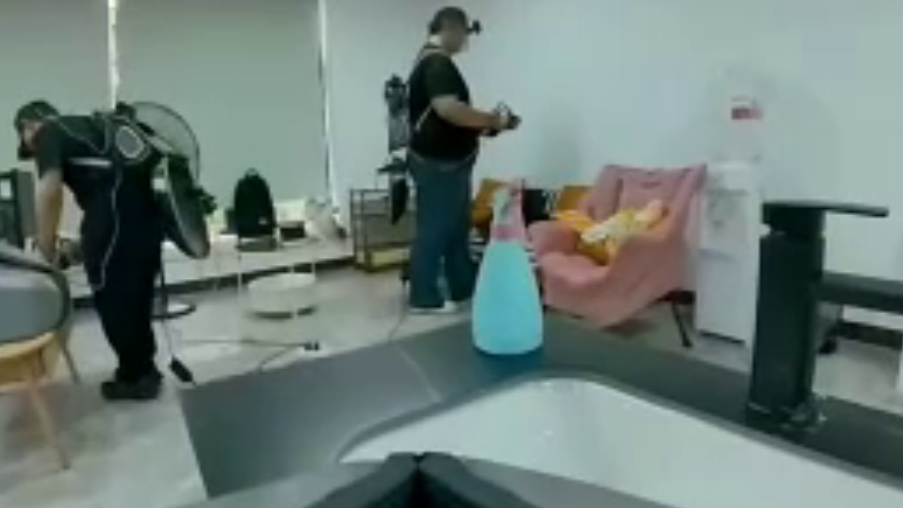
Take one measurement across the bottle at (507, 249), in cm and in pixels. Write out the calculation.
Real size ≈ 19.1 cm
Endpoints: (507, 187), (507, 352)
Size in pixels = 352 - 187 = 165 px
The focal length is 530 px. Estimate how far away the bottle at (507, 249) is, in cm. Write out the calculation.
Distance from the camera = focal length · real size / size in pixels = 530 · 19.1 / 165 = 61.4 cm
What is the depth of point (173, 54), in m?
3.89
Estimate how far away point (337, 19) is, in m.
4.42
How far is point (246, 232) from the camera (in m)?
4.04
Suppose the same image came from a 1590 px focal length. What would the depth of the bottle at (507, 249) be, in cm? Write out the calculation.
Distance from the camera = focal length · real size / size in pixels = 1590 · 19.1 / 165 = 184.1 cm
